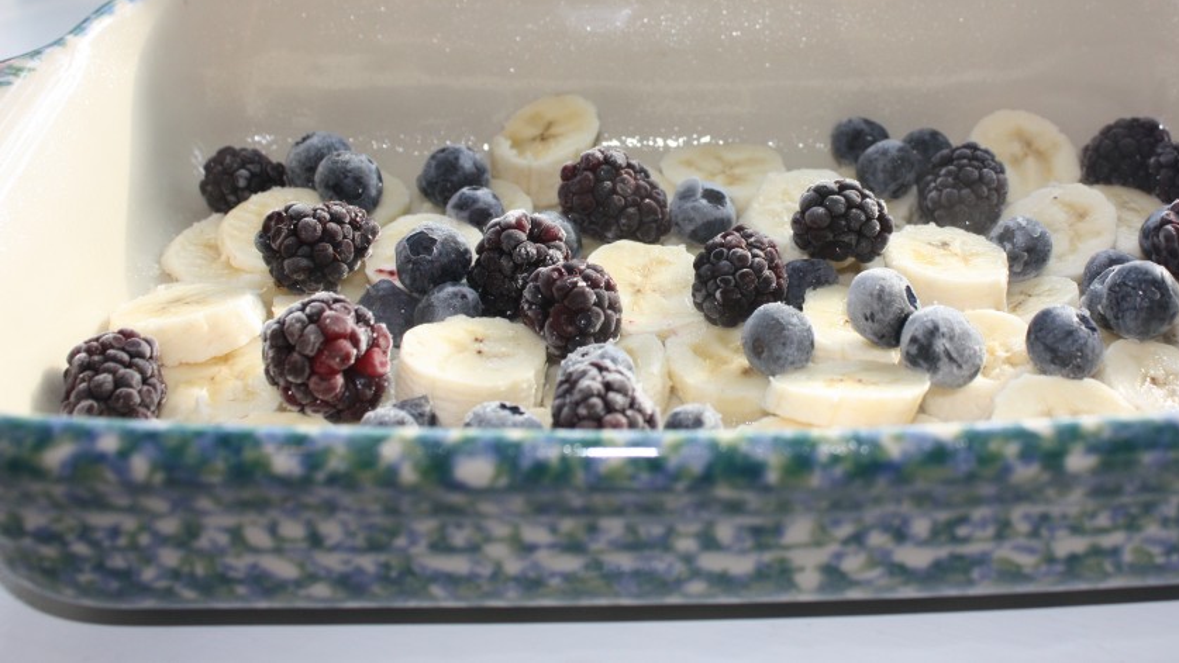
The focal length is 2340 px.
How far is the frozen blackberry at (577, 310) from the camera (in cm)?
51.0
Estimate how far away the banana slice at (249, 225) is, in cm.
54.8
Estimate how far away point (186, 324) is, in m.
0.516
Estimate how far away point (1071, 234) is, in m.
0.559
